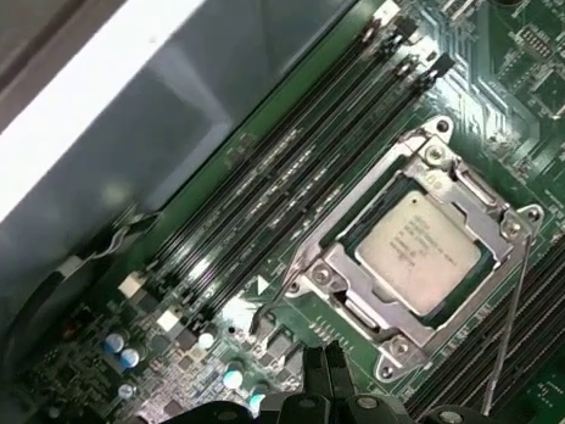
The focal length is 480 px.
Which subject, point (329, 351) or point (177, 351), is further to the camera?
point (177, 351)

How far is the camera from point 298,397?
0.112m

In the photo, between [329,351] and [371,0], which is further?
[371,0]

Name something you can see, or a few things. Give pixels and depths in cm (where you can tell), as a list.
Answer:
- cpu cover (331, 269): 20.2 cm
- thin wire locking lever (509, 323)

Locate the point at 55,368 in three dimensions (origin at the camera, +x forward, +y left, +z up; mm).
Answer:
(212, 98, -68)

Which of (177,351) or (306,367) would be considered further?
(177,351)

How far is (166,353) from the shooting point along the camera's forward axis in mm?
211

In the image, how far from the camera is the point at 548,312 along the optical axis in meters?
0.208

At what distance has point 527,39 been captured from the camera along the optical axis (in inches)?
7.97

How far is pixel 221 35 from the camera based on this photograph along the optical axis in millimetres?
108

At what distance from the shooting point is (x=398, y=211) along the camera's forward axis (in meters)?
0.199

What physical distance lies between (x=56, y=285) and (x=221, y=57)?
0.309 feet

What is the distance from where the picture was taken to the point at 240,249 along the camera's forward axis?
0.207m

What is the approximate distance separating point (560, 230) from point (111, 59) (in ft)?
0.684

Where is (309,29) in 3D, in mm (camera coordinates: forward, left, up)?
(181, -10, 69)

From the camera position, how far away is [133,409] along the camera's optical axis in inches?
8.37

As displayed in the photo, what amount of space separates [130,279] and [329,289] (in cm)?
8.0

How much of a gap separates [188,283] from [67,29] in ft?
0.526
